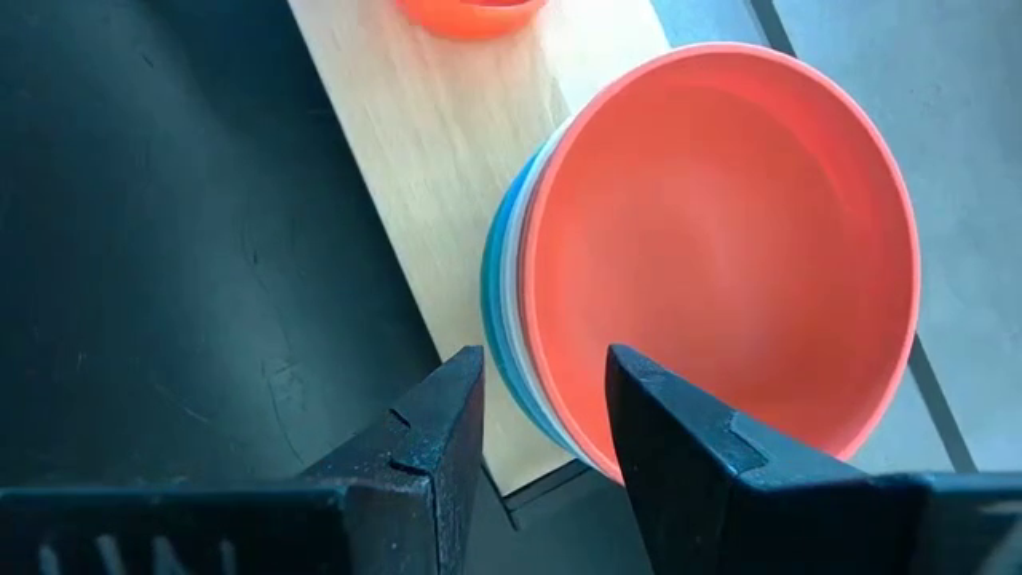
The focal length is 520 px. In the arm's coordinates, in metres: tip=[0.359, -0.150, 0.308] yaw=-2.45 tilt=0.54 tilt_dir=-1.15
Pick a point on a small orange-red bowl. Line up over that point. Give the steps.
Small orange-red bowl: at (722, 245)
Going straight down, the gripper lands at: (520, 376)
Gap right in the picture ≈ 0.096 m
Gap up in the picture ≈ 0.057 m
Picture right, in the arm's axes = (cos(yaw), sin(yaw)) = (cos(-2.45), sin(-2.45)) = (-0.770, -0.638)
Picture up, in the arm's axes = (-sin(yaw), cos(yaw)) = (0.638, -0.770)
Move = gap right * picture right + gap up * picture up = 0.096 * (-0.770, -0.638) + 0.057 * (0.638, -0.770) = (-0.038, -0.105) m
Target = tip + move = (0.359, -0.150) + (-0.038, -0.105) = (0.321, -0.255) m
Length of the move = sqrt((-0.038)^2 + (-0.105)^2) = 0.112 m
Lined up to begin with (within 0.02 m)? 0.112 >= 0.02, so no
